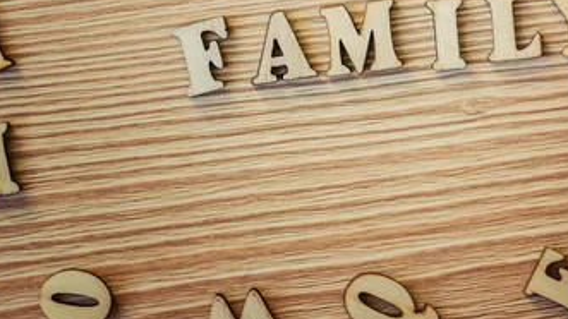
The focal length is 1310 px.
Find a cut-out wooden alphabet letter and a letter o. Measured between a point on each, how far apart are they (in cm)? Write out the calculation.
Cut-out wooden alphabet letter: pixel (393, 299), depth: about 33.2 cm
Letter o: pixel (76, 309), depth: about 33.1 cm
Gap in the image plane: about 8.0 cm
Depth gap = 33.2 - 33.1 = 0.1 cm
Straight-line distance = sqrt(gap in the image plane^2 + depth gap^2) = sqrt(8.0^2 + 0.1^2) = 8.0 cm
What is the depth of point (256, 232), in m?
0.334
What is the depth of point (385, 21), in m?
0.331
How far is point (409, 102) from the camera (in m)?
0.335
